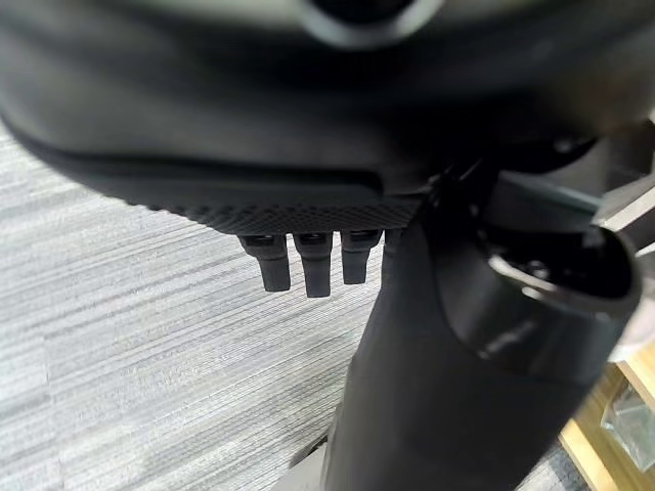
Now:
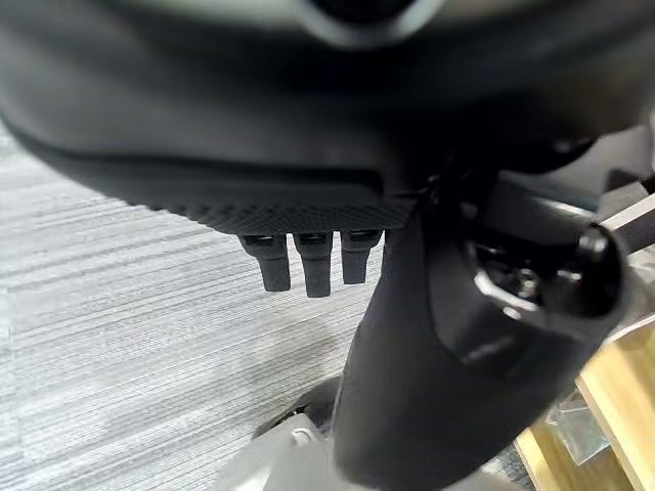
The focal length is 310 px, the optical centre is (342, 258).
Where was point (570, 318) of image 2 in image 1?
on the gripper
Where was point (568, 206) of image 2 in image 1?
moved
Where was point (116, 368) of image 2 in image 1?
[150, 405]
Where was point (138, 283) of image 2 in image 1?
[165, 318]
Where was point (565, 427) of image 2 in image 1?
[623, 429]
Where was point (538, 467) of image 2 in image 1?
[598, 476]
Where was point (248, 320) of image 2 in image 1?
[274, 345]
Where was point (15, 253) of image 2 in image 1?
[49, 301]
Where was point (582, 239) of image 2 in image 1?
moved
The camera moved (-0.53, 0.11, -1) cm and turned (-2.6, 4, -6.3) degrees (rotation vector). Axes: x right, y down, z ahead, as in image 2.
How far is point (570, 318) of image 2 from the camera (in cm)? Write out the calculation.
Same point in image 1: it moves with the camera, so can't triangulate
Estimated depth: about 4.7 cm
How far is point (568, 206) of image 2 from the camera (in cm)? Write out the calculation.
Same point in image 1: it moved, so can't triangulate
Estimated depth: about 5.3 cm
